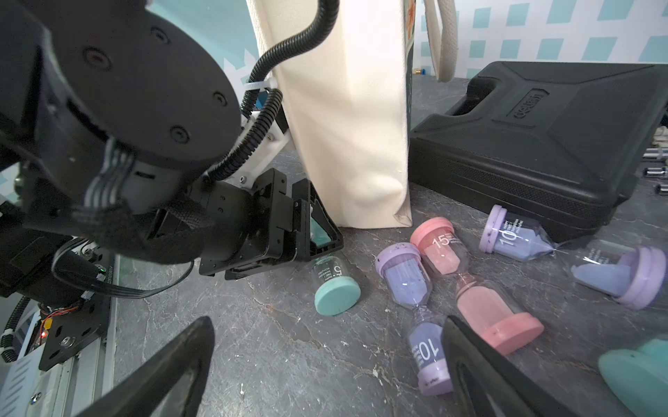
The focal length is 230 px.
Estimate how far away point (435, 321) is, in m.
0.173
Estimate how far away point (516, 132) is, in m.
0.240
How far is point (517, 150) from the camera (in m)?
0.224
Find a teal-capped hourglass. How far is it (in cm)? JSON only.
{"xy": [336, 288], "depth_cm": 20.4}
